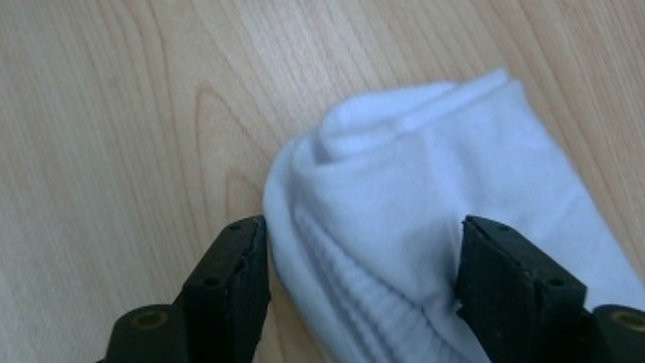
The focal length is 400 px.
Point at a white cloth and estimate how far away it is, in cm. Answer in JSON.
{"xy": [424, 154], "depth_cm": 9.6}
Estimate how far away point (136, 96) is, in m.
0.123
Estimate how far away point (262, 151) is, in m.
0.128
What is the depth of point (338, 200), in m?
0.091
